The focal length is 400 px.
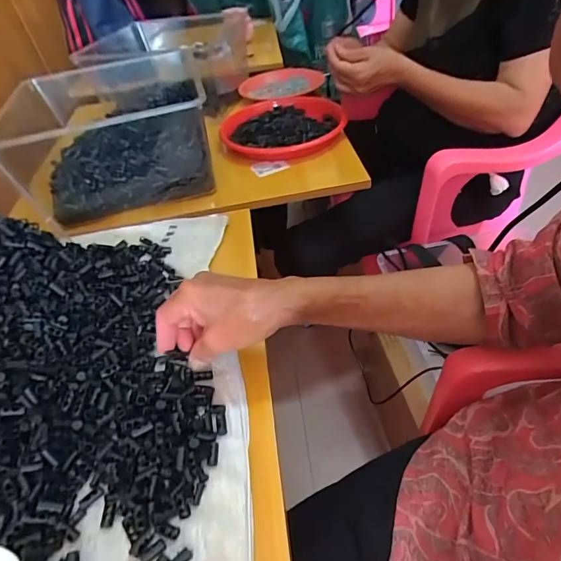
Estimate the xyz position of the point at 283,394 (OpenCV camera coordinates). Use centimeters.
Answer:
(0.8, 26.8, 90.5)

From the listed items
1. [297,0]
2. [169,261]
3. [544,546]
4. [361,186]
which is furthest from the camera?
[297,0]

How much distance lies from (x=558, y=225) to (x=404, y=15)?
31.69 inches

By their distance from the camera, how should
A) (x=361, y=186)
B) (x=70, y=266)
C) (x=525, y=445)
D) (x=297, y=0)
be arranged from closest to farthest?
(x=525, y=445), (x=70, y=266), (x=361, y=186), (x=297, y=0)

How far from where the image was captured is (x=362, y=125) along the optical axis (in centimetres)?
97.4

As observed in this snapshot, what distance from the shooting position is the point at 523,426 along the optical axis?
0.337 metres

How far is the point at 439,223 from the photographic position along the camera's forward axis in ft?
2.451

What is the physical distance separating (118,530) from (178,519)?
48 millimetres

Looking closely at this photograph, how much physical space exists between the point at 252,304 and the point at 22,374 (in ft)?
0.797

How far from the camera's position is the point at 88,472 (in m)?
0.341

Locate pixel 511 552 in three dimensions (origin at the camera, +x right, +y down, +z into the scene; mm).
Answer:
(181, 214, 279)

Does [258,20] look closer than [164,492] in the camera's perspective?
No

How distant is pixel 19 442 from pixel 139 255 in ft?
0.879

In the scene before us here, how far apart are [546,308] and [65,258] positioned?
504 mm

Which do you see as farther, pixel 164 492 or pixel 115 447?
pixel 115 447

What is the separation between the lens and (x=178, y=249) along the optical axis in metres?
0.569

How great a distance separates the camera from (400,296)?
1.145 feet

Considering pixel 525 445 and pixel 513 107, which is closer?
pixel 525 445

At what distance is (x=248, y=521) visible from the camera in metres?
0.298

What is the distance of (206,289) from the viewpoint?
34.0cm

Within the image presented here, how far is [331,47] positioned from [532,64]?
1.093 ft

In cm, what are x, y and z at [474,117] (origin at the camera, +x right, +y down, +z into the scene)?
(34.7, -28.6, 69.9)

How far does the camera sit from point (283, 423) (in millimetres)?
892
